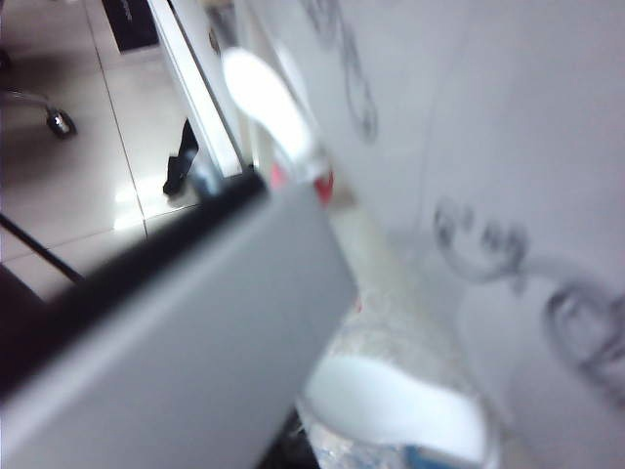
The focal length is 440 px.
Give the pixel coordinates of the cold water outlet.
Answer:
[430, 457]

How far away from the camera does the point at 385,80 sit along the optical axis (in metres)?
0.09

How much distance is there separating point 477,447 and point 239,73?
14.2cm

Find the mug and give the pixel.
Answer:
[342,447]

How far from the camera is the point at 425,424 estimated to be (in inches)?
4.17

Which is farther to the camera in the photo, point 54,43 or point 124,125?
point 54,43

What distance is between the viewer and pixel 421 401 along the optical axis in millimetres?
109

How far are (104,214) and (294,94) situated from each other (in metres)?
1.09

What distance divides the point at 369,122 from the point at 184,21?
55.2 cm

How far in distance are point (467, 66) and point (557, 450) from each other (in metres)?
0.07

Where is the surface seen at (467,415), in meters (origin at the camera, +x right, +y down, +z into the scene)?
(0.036, 0.045, 0.109)

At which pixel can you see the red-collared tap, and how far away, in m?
(326, 186), 0.171 m

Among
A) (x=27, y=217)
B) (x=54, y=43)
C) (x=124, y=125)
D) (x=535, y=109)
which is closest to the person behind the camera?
(x=535, y=109)

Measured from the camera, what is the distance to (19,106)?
131.4cm

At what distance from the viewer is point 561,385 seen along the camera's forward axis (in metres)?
0.07

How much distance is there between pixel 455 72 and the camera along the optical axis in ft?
0.24

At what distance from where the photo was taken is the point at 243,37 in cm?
19.8

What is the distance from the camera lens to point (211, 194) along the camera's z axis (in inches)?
2.41

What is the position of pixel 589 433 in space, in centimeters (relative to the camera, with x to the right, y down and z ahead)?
(4.4, 3.2, 7.2)

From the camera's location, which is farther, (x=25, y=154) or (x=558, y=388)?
(x=25, y=154)
